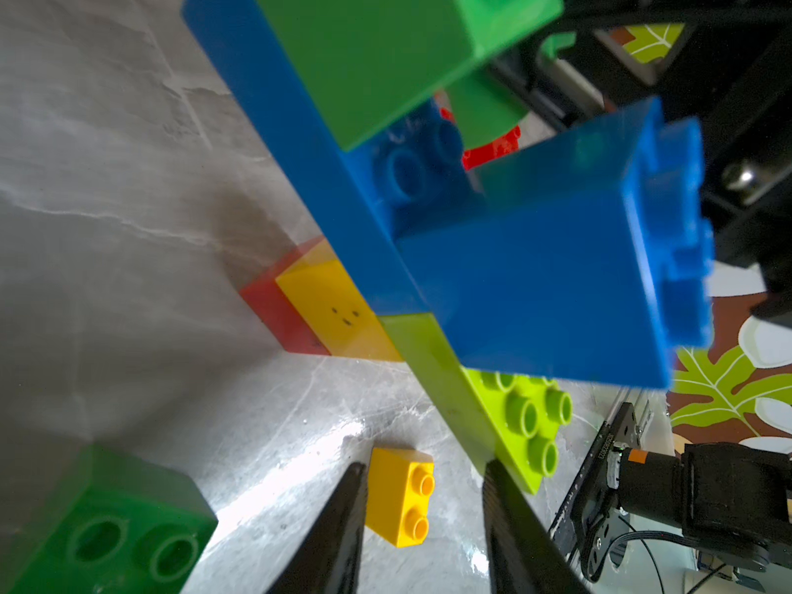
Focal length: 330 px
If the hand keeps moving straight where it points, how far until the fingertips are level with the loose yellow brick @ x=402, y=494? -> 31 mm.
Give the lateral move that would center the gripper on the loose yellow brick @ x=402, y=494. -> Left by 10 mm.
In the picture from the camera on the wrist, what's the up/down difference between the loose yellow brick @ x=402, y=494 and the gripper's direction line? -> Down by 52 mm.
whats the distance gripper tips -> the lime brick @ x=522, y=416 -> 34 mm.
